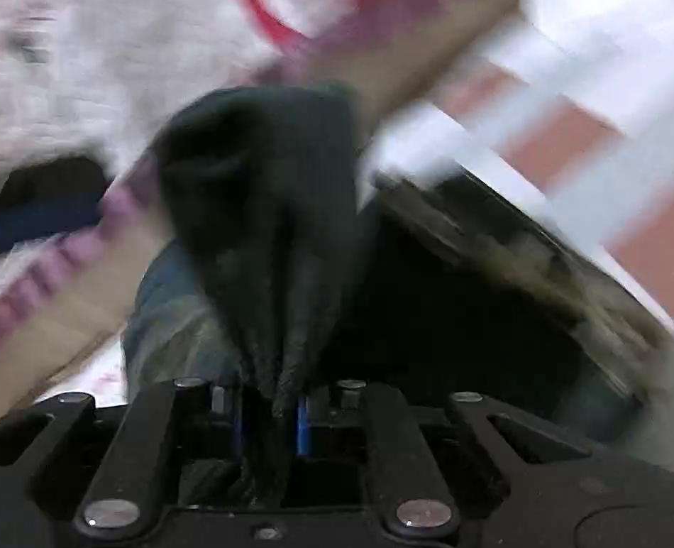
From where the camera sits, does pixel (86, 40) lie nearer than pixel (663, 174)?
No
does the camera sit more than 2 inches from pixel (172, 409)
Yes
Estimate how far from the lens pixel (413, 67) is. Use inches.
19 inches
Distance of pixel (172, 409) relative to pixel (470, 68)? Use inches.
17 inches
